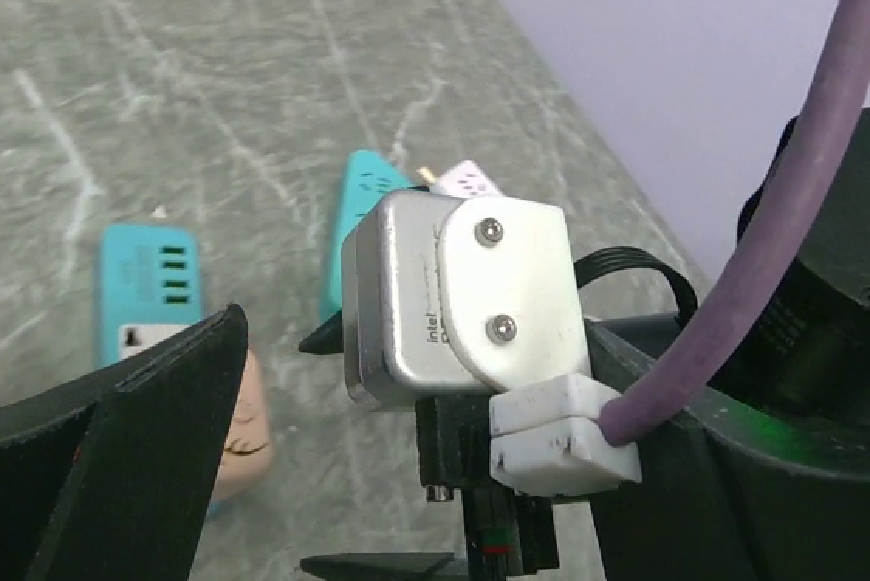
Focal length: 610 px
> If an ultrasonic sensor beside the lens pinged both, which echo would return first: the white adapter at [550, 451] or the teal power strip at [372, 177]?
the white adapter
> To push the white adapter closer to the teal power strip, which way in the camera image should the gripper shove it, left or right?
left
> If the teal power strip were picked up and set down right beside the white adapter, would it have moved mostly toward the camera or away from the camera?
toward the camera
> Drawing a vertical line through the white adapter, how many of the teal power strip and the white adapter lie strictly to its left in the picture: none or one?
one
